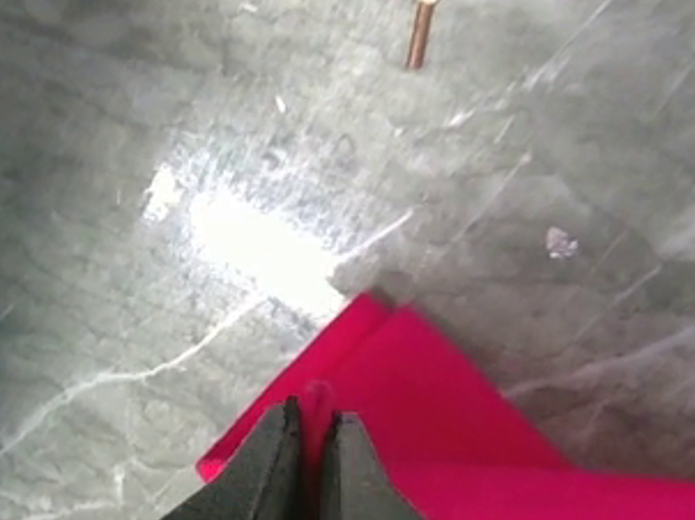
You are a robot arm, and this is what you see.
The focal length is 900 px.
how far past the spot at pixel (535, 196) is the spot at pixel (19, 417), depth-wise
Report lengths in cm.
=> 4.0 centimeters
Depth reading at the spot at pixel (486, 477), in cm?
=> 22.0 centimeters
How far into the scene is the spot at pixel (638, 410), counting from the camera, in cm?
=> 20.6 centimeters
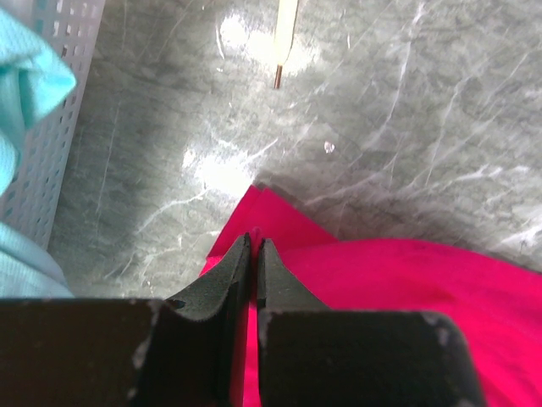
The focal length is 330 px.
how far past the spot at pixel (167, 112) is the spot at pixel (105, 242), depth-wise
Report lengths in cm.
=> 4.3 centimeters
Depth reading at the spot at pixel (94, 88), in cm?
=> 22.2 centimeters
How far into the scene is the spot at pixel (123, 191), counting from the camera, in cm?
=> 24.6 centimeters
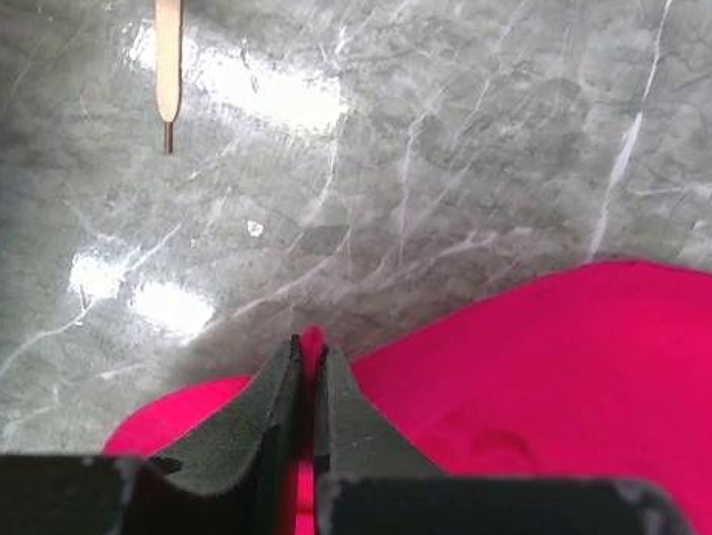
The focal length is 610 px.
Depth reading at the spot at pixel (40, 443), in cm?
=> 29.6 centimeters
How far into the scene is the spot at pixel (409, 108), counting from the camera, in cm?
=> 26.1 centimeters
